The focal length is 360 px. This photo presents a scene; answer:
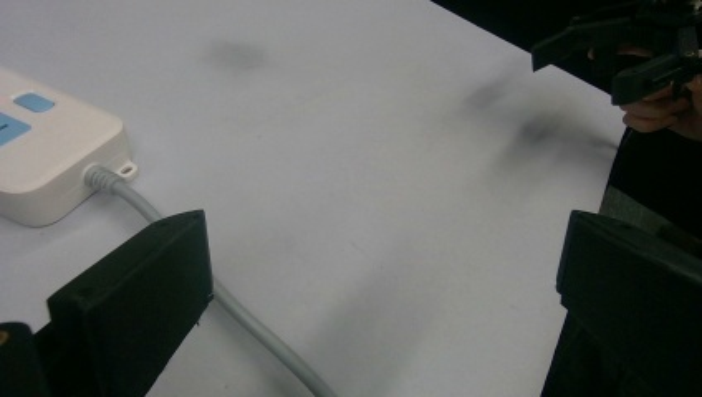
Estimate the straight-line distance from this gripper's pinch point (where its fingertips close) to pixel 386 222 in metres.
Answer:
0.138

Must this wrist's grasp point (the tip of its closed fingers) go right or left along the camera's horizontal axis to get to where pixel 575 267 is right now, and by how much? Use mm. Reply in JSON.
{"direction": "right", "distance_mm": 37}

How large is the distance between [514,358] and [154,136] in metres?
0.271

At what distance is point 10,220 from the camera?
18.6cm

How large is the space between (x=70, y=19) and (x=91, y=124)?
0.601ft

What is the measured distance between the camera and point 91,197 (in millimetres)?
206

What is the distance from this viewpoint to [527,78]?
1.550ft

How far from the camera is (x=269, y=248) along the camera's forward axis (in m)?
0.214

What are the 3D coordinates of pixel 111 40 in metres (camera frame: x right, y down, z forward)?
(-0.205, -0.136, 0.305)

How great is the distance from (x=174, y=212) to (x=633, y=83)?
312mm

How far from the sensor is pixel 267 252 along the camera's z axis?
8.36 inches

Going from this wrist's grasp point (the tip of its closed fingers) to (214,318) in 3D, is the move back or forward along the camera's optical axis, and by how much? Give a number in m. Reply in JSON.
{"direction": "forward", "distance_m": 0.066}

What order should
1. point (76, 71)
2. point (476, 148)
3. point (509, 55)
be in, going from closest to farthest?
point (76, 71) < point (476, 148) < point (509, 55)

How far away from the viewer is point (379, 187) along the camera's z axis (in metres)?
0.271

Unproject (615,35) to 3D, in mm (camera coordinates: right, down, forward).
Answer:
(226, -140, 305)

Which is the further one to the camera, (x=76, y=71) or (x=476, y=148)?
(x=476, y=148)

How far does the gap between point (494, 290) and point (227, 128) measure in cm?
22.2

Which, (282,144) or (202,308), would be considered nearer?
(202,308)

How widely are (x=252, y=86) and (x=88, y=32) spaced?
0.476ft

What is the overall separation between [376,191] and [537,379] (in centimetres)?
15.4

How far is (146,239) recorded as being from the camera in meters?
0.072

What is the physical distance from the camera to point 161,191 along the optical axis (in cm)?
22.1

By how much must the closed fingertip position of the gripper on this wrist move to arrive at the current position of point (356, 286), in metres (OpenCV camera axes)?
(-0.006, 0.045, 0.099)

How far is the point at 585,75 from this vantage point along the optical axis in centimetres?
55.0

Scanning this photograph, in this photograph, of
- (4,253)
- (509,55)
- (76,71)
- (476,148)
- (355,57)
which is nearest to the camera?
(4,253)

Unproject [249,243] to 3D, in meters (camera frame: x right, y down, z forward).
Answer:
(-0.060, 0.027, 0.213)

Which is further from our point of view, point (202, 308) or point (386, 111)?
point (386, 111)
